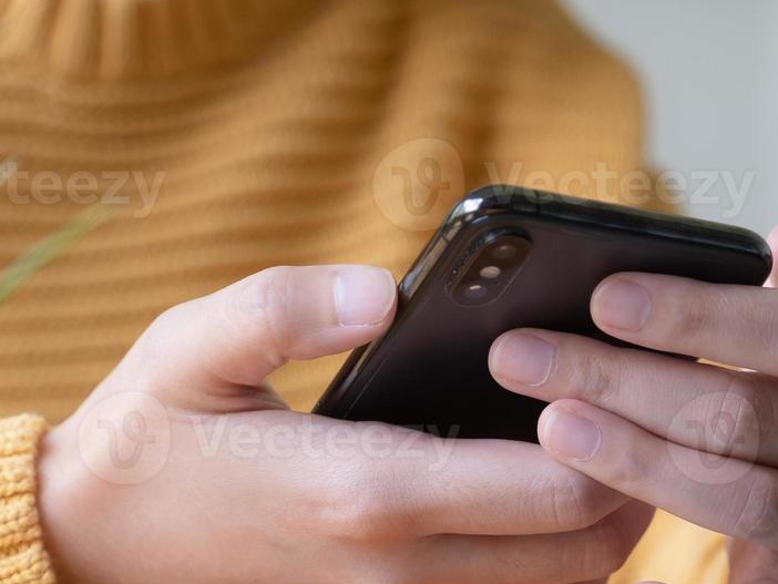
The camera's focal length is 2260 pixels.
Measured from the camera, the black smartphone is 43.8 centimetres away.
